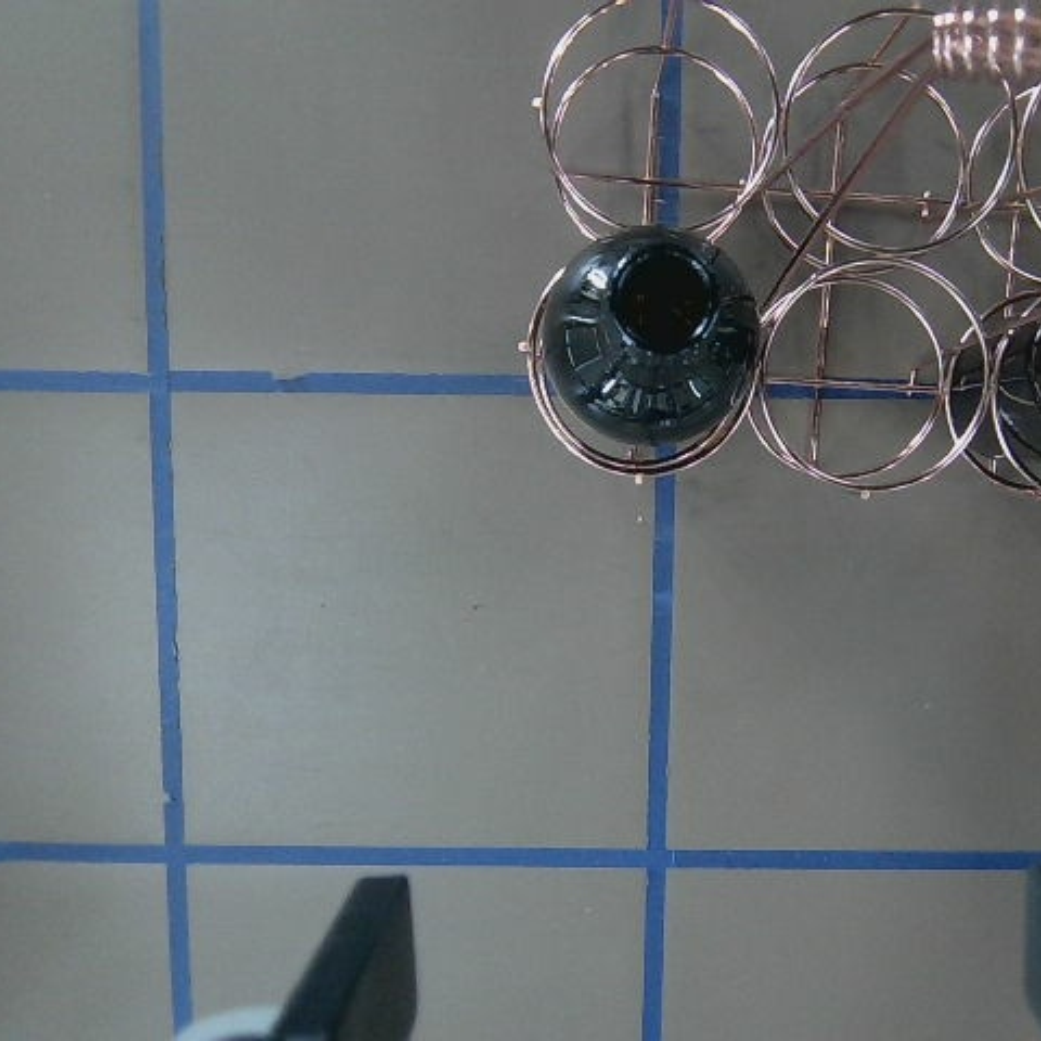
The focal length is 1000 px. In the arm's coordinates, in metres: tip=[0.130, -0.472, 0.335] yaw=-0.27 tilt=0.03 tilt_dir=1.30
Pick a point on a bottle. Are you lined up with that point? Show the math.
Bottle: at (630, 384)
Going straight down, the gripper lands at: (664, 595)
Error right in the image ≈ -0.013 m
Error up in the image ≈ 0.092 m
Image right, in the arm's axes = (cos(yaw), sin(yaw)) = (cos(-0.27), sin(-0.27)) = (0.964, -0.267)
Image up, in the arm's axes = (-sin(yaw), cos(yaw)) = (0.267, 0.964)
Move = error right · image right + error up · image up = -0.013 · (0.964, -0.267) + 0.092 · (0.267, 0.964) = (0.012, 0.092) m
New position = tip + move = (0.130, -0.472) + (0.012, 0.092) = (0.142, -0.380) m
Length of the move = √(0.012² + 0.092²) = 0.093 m
Lined up (within 0.02 m)? 0.093 ≥ 0.02, so no
